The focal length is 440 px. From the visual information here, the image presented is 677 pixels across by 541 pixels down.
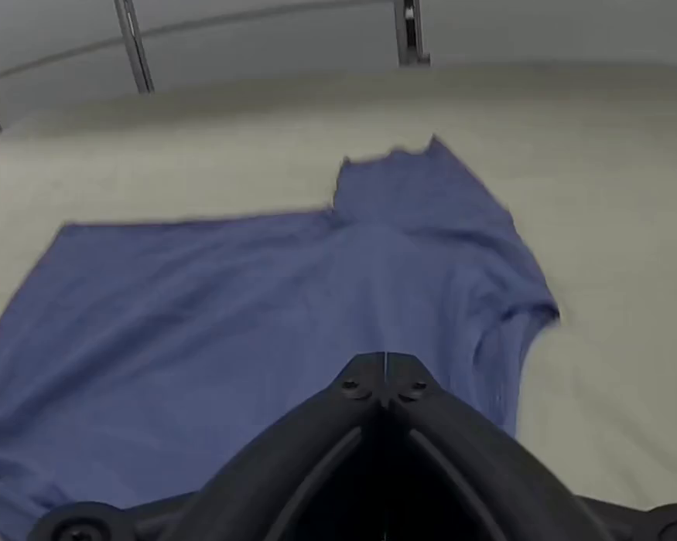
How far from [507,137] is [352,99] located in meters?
0.347

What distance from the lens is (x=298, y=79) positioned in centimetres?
98.3

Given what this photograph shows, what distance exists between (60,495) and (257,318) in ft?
0.824

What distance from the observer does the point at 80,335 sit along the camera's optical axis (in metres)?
0.435

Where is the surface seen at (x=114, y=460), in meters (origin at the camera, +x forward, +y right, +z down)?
(0.328, -0.188, 0.167)

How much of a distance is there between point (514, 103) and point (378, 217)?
16.17 inches

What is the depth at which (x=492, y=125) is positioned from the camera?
65.5 centimetres

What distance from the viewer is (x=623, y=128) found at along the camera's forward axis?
23.24 inches

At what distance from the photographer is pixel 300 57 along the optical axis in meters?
1.346

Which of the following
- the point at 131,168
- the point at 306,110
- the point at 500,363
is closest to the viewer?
the point at 500,363

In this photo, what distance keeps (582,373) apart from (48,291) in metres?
0.591

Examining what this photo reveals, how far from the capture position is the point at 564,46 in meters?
1.182

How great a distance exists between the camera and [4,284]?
1.691ft

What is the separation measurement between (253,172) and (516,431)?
1.647ft

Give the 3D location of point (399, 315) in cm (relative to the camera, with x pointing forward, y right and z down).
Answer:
(39.9, 5.5, 4.2)

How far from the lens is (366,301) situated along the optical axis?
1.374ft

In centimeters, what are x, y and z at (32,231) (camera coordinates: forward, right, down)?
(60.6, -49.5, -3.7)

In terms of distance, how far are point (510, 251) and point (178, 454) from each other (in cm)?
36.0

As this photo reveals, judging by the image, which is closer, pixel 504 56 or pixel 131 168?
pixel 131 168

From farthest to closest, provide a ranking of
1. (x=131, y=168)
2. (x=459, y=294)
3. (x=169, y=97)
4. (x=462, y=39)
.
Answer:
1. (x=462, y=39)
2. (x=169, y=97)
3. (x=131, y=168)
4. (x=459, y=294)

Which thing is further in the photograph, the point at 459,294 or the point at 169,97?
the point at 169,97

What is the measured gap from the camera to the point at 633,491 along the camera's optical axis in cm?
24.2

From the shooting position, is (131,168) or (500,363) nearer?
(500,363)
